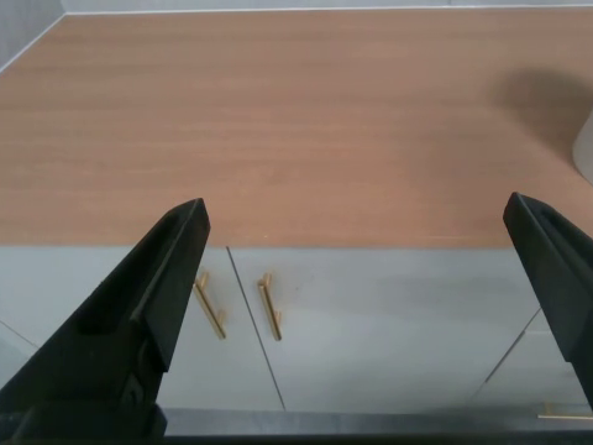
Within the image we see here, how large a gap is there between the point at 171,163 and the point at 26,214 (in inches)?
6.57

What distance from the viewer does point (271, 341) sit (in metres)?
0.676

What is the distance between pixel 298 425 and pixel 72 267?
80.6 centimetres

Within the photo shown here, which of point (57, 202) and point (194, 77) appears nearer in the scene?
point (57, 202)

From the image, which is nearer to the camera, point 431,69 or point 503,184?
point 503,184

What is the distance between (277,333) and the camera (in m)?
0.575

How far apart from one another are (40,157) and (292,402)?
77.9cm

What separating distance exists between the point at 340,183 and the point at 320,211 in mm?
51

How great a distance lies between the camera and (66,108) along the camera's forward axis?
615 millimetres

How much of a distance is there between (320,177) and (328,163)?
0.026 m

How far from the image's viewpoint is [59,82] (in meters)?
0.668

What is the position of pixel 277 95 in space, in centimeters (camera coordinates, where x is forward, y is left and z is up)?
(60.7, 2.7, 18.9)

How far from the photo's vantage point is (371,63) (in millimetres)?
664

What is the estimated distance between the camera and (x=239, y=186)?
0.478 metres

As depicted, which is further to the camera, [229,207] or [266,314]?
[266,314]

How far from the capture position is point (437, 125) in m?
0.540

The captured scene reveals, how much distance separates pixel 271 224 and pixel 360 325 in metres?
0.265

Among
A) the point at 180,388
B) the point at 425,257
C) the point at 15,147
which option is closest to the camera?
the point at 425,257

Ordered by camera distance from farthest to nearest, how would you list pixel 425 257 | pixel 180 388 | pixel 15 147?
1. pixel 180 388
2. pixel 15 147
3. pixel 425 257

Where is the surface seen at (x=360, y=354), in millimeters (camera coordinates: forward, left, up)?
(711, -116, -236)

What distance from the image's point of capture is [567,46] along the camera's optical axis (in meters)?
0.685

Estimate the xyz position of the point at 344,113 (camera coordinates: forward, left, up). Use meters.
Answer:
(0.569, -0.069, 0.156)

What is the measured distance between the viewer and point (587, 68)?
2.063 ft
